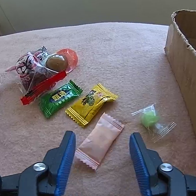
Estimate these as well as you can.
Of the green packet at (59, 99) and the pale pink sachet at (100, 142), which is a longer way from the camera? The green packet
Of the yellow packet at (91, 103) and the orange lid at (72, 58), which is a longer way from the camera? The orange lid
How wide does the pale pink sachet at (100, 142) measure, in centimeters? Around 2.1 centimeters
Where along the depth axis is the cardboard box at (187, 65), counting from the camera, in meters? Around 0.126 meters
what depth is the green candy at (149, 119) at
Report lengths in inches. Around 5.2 inches
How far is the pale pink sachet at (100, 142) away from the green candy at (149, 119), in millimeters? Around 46 millimeters
